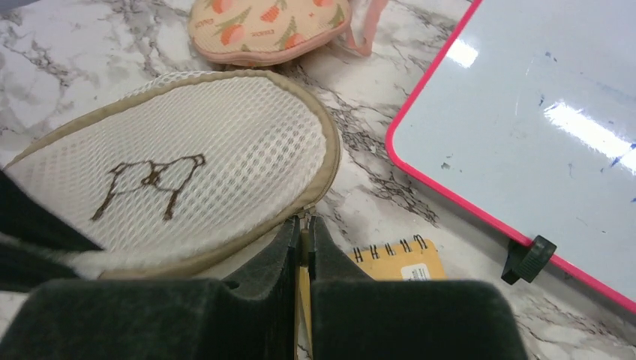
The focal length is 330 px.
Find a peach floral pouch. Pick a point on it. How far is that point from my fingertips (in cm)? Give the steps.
Where the fingertips would meet: pixel (305, 222), depth ≈ 14.9 cm
Peach floral pouch: pixel (248, 33), depth ≈ 32.4 cm
Ahead = object depth − fingertip depth = 32.4 − 14.9 = 17.5 cm
Right of the fingertips ≈ -6.5 cm
Down from the fingertips ≈ -16.8 cm
Straight-line distance = √(ahead² + right² + down²) = √(17.5² + (-6.5)² + (-16.8)²) = 25.1 cm
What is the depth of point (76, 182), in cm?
16.0
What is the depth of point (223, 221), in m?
0.135
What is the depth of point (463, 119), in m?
0.247
